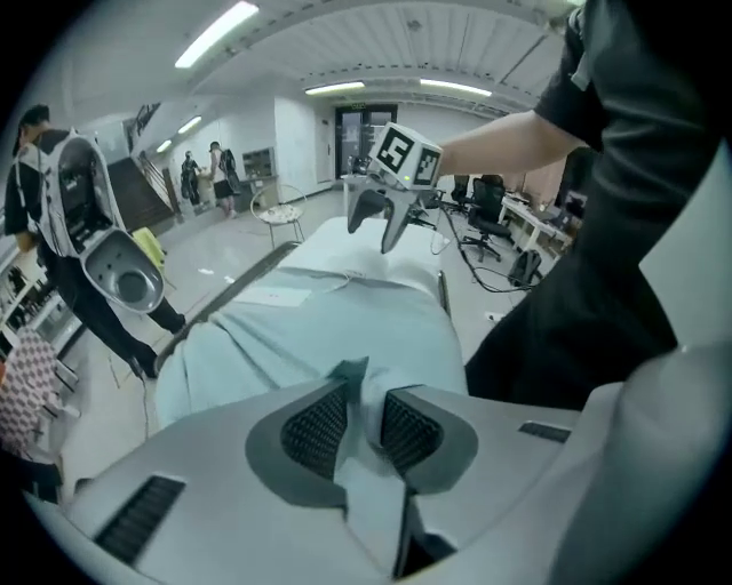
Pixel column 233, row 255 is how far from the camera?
Pixel column 233, row 255 sits about 1848 millimeters away.
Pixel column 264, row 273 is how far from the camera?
Pixel column 264, row 273 sits about 523 millimeters away.
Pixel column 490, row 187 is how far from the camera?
Pixel column 490, row 187 sits about 1905 millimeters away.
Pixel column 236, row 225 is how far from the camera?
Pixel column 236, row 225 sits about 2622 millimeters away.
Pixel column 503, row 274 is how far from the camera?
Pixel column 503, row 274 sits about 1867 millimeters away.
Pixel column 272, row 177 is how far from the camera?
Pixel column 272, row 177 sits about 3014 millimeters away.
